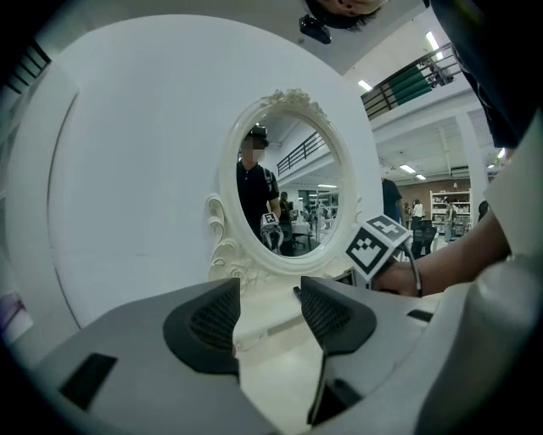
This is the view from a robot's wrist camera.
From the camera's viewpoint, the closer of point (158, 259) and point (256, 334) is point (256, 334).
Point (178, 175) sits 32.5 centimetres from the camera.
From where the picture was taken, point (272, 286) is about 41.8 centimetres away.
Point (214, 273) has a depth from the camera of 34.3 centimetres.
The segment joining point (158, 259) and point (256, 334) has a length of 37.3 centimetres.
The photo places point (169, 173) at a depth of 31.7 centimetres.
